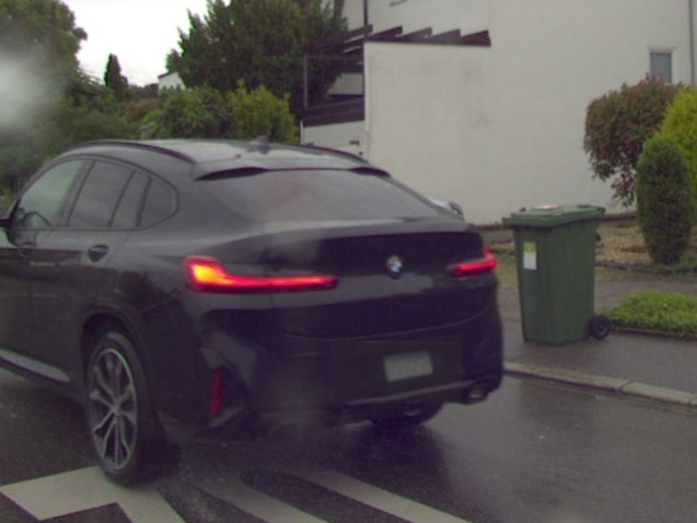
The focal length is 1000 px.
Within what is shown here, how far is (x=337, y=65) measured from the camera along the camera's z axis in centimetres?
2544

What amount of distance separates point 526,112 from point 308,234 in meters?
19.1

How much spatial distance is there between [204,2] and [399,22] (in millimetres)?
5068

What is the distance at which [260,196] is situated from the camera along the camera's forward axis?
13.5ft

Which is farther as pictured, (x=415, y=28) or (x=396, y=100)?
(x=415, y=28)

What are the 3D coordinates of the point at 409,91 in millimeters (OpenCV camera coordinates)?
(1297, -3507, 20891)

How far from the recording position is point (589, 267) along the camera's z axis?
13.8ft

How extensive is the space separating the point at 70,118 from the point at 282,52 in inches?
351

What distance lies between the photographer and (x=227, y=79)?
24.5 meters

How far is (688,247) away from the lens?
13.0m

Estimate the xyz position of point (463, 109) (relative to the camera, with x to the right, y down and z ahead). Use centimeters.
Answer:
(253, -321, 2148)

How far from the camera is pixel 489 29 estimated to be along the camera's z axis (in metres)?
21.7

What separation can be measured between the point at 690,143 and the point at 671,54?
10038 millimetres

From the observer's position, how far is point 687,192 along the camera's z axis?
42.6 feet

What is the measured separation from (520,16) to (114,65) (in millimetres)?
41442

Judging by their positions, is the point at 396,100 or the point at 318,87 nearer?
the point at 396,100

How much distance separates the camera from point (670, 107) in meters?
16.3

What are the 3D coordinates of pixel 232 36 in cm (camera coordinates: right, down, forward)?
(-280, -534, 2417)

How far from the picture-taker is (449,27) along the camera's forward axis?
76.3 feet

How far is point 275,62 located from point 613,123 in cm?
1053
